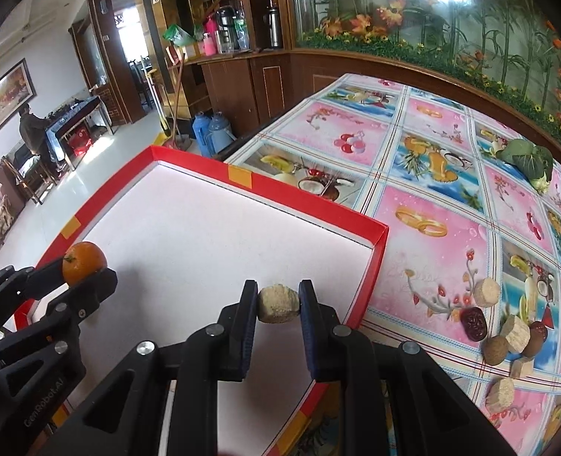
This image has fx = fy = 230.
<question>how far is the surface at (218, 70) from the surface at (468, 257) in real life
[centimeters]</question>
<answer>155.0</answer>
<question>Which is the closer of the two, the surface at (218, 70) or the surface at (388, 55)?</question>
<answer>surface at (388, 55)</answer>
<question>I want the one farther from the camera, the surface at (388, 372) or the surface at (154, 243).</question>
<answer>surface at (154, 243)</answer>
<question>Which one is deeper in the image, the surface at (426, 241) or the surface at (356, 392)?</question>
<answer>surface at (426, 241)</answer>
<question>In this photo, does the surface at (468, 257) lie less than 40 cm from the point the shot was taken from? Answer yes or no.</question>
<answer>Yes</answer>
